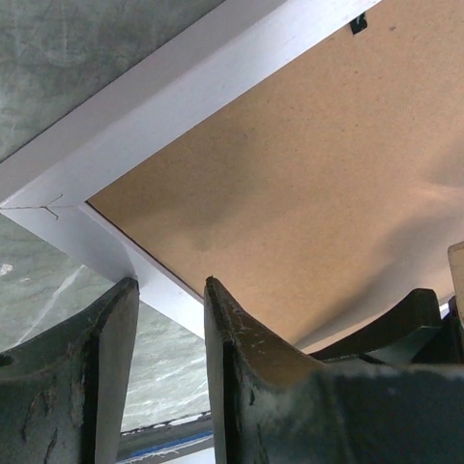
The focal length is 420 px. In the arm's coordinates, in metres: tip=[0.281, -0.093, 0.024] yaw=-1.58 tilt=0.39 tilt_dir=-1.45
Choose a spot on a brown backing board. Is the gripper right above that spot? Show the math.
Brown backing board: at (409, 144)
Where the gripper would land: (158, 263)
Offset right in the picture ~ 0.102 m
Offset up in the picture ~ 0.030 m
Picture right, in the arm's axes = (cos(yaw), sin(yaw)) = (cos(-1.58), sin(-1.58)) = (-0.009, -1.000)
Picture up, in the arm's axes = (-sin(yaw), cos(yaw)) = (1.000, -0.009)
Move = offset right * picture right + offset up * picture up = 0.102 * (-0.009, -1.000) + 0.030 * (1.000, -0.009) = (0.029, -0.102) m
Target = tip + move = (0.281, -0.093) + (0.029, -0.102) = (0.310, -0.195) m
Length of the move = sqrt(0.029**2 + (-0.102)**2) = 0.106 m
Lined up (within 0.02 m)? 0.106 >= 0.02, so no
